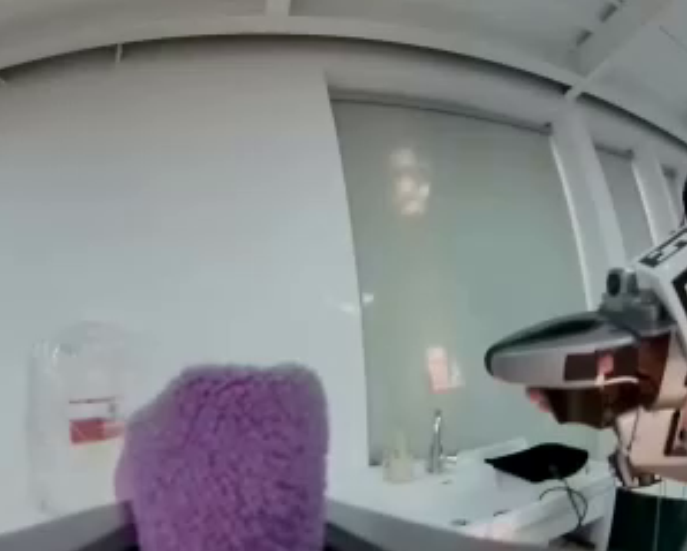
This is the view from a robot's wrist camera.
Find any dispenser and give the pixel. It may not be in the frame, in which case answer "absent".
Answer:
(x=84, y=406)
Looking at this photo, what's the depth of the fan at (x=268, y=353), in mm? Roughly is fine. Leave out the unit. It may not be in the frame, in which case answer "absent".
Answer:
absent
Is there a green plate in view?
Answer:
nope
